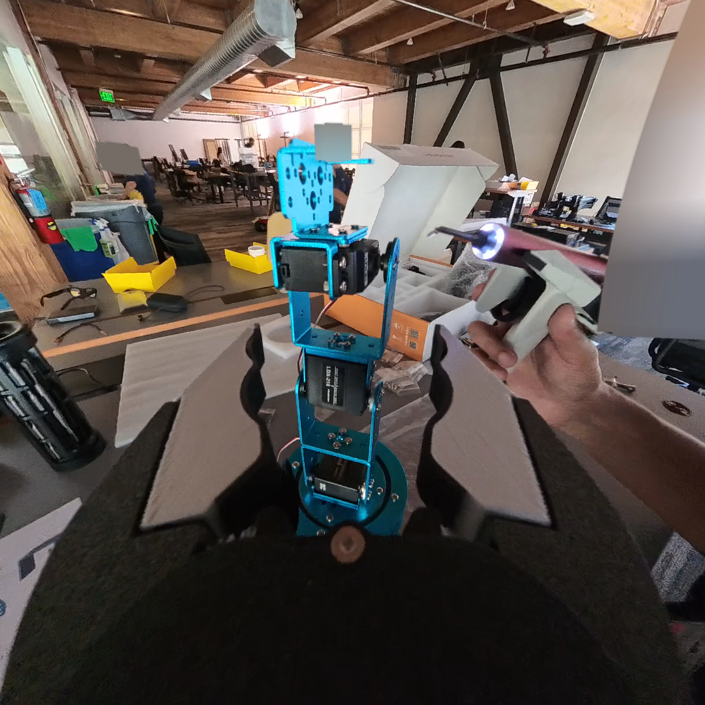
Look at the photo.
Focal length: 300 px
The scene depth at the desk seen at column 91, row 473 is 364 mm.
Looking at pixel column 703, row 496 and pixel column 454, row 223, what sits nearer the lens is pixel column 703, row 496.
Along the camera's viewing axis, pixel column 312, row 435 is 235 mm out.
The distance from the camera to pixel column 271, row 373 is 525 mm.
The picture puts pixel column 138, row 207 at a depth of 3056 mm.
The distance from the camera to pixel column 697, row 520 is 225 mm.
